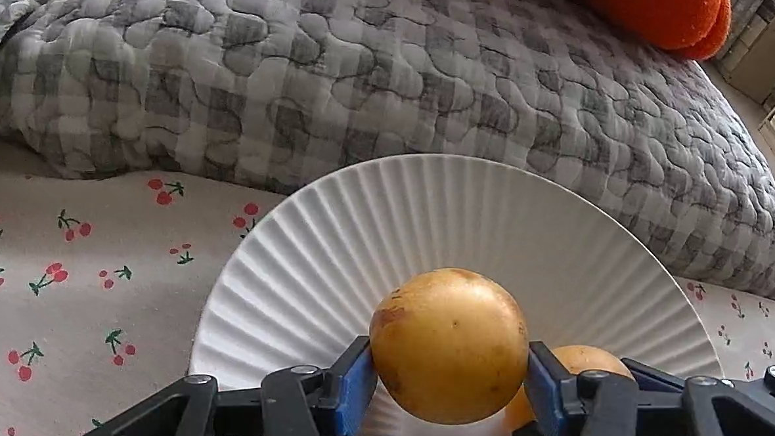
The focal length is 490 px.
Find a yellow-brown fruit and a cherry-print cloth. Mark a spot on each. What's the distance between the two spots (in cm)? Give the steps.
Yellow-brown fruit: pixel (450, 354), depth ≈ 12.5 cm
Cherry-print cloth: pixel (57, 313), depth ≈ 14.2 cm
Offset in the image plane ≈ 15.1 cm
Depth offset = 14.2 - 12.5 = 1.7 cm
Straight-line distance = √(offset in the image plane² + depth offset²) = √(15.1² + 1.7²) = 15.2 cm
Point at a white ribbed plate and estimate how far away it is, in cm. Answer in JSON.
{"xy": [347, 247], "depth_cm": 17.6}
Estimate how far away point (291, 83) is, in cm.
19.0
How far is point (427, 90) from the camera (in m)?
0.21
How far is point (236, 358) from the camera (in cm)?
13.1
